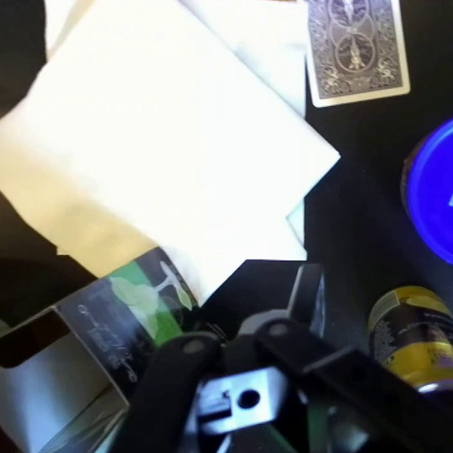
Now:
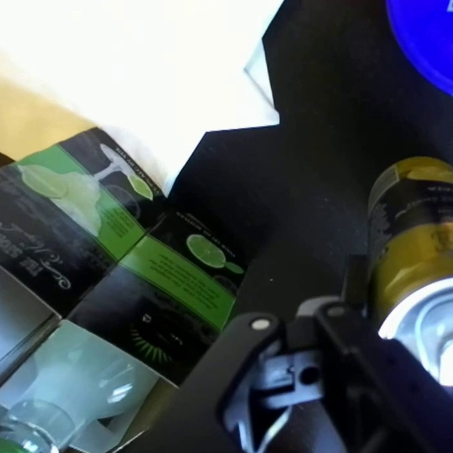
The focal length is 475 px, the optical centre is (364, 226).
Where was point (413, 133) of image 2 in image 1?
[410, 279]
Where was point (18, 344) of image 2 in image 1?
[66, 426]
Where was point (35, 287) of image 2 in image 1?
[116, 378]
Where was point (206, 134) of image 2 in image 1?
[245, 261]
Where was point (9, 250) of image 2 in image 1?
[101, 345]
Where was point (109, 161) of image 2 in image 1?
[165, 276]
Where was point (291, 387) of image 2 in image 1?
on the gripper
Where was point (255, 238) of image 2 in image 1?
hidden
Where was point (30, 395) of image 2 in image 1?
out of view
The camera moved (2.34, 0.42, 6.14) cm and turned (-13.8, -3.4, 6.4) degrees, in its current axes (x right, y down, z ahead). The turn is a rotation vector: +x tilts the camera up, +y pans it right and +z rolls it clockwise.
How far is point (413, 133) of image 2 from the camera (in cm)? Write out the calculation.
In image 1: (410, 279)
Lens distortion: small
Without the rotation = (410, 279) rotated by (13.8, 3.4, -6.4) degrees = (438, 157)
Parallax in x = 438 - 413 = 25 px
Pixels from centre = 438 - 364 = 74 px
Depth = (focal length * move right - pixels from centre * move ahead) / parallax = (475 * 2.34 - 74 * 6.14) / 25 = (1111.5 - 454.36) / 25 = 657.14 / 25 = 26.3 cm
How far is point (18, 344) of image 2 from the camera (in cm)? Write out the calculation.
In image 1: (66, 426)
Lens distortion: small
Without the rotation = (66, 426) rotated by (13.8, 3.4, -6.4) degrees = (139, 324)
Parallax in x = 139 - 18 = 121 px
Pixels from centre = 139 - 364 = -225 px
Depth = (focal length * move right - pixels from centre * move ahead) / parallax = (475 * 2.34 - (-225) * 6.14) / 121 = (1111.5 - (-1381.5)) / 121 = 2493 / 121 = 20.6 cm
